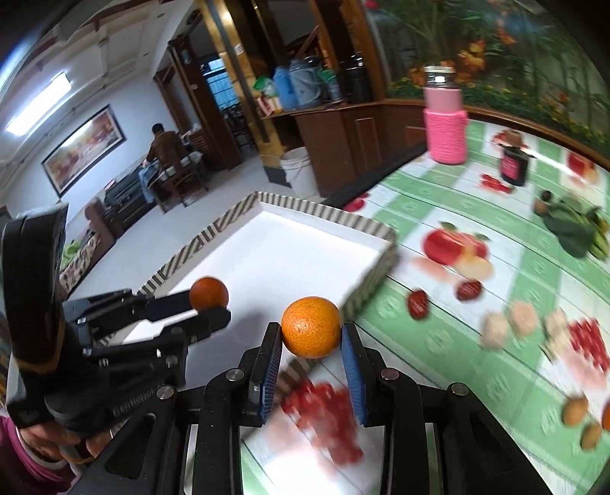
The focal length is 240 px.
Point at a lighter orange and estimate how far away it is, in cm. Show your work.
Pixel: (311, 327)
Edge pixels: (311, 296), (311, 358)
Apparent size = 358 − 296 = 62 px
Physical size ≈ 3.2 cm
Distance = focal length × physical size / apparent size = 240 × 3.2 / 62 = 12.4 cm
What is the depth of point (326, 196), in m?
1.813
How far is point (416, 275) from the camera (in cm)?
21.7
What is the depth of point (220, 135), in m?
2.984
